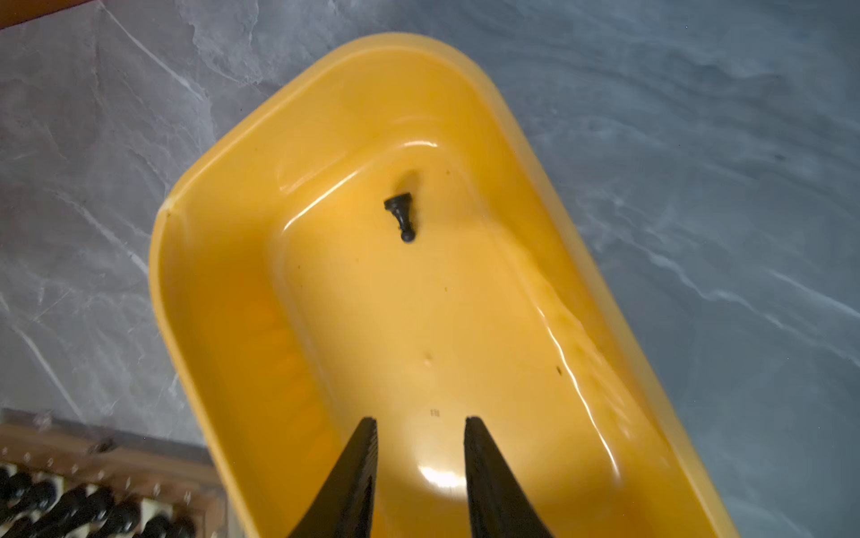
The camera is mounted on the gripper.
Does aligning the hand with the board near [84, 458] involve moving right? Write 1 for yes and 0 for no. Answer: 0
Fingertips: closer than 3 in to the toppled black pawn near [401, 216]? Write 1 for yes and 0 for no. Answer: 0
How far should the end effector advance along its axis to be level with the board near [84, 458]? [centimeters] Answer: 7.5
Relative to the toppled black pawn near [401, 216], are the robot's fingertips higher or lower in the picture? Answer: lower
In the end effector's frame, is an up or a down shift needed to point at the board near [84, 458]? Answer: down
